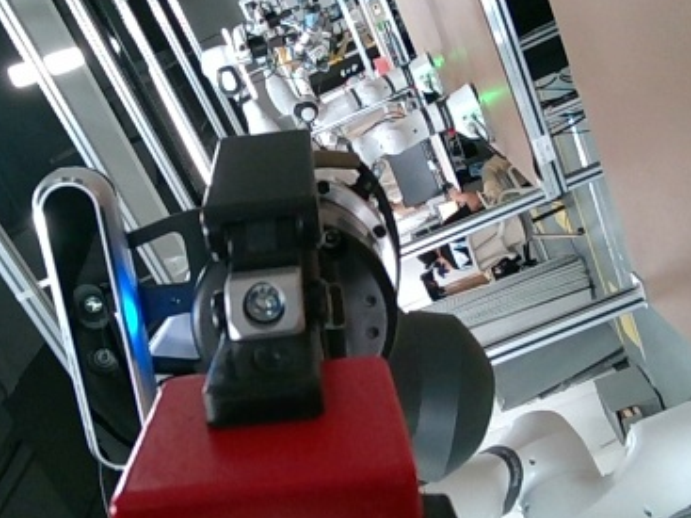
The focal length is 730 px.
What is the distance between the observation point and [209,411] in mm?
136

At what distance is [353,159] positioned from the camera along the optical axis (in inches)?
11.34

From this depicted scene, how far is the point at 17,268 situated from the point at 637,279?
1.304 metres

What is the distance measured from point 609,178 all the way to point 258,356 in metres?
1.443

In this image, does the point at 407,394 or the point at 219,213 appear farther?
the point at 407,394

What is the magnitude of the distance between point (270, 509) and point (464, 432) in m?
0.292

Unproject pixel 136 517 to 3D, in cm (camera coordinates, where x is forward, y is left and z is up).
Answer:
(11.8, 3.4, -4.2)

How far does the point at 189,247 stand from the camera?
10.31 inches

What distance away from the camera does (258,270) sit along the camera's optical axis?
0.157 meters

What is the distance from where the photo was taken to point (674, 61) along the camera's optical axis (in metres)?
0.935

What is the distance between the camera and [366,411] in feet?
0.460

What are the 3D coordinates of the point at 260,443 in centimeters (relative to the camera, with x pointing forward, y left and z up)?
(13.1, 1.5, -3.3)

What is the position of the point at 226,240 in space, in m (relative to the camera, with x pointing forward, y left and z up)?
(0.166, 0.027, 0.004)

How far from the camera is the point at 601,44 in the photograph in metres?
1.183

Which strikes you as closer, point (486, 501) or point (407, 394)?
point (407, 394)

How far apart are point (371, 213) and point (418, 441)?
0.175 m

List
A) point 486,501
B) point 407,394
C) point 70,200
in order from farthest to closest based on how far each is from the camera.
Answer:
point 486,501
point 407,394
point 70,200

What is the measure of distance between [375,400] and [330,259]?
128 mm

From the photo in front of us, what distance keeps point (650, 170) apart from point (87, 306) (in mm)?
1147

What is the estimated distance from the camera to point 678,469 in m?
0.810

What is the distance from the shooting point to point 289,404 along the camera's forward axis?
137 mm

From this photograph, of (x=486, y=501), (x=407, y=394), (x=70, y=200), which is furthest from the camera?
(x=486, y=501)
